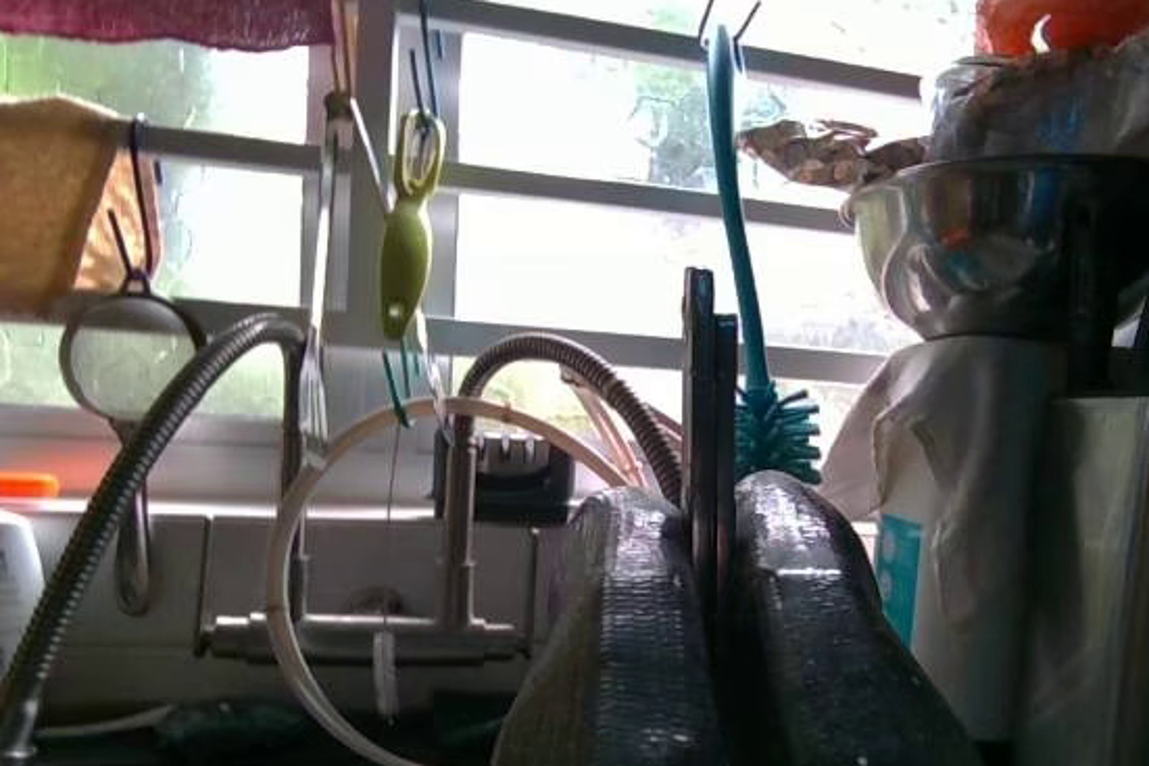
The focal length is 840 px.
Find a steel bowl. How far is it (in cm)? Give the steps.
Pixel: (974, 245)
Endpoints: (1022, 157), (1022, 334)
Apparent size = 334 − 157 = 177 px
True size ≈ 9.4 cm
Depth = focal length × true size ÷ apparent size = 840 × 9.4 ÷ 177 = 44.6 cm
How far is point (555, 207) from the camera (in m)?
0.604
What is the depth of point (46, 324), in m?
0.484
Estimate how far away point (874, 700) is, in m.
0.062
